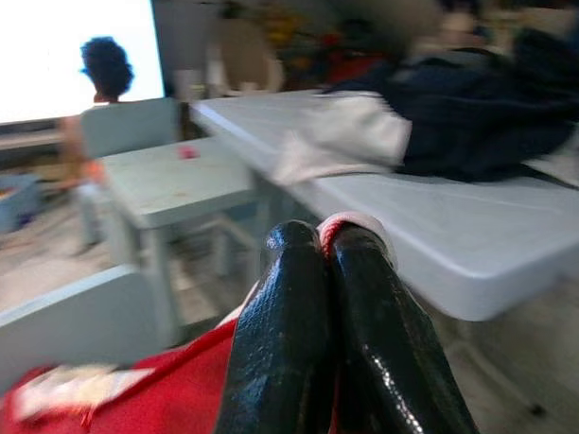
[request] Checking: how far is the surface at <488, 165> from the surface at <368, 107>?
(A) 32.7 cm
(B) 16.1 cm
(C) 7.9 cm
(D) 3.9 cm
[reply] B
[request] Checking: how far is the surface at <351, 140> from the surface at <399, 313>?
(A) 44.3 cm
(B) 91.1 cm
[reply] A
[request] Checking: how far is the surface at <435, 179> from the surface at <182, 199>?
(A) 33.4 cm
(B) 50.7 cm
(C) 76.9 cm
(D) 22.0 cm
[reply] C
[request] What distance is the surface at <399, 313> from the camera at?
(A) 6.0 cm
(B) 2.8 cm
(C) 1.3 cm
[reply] A
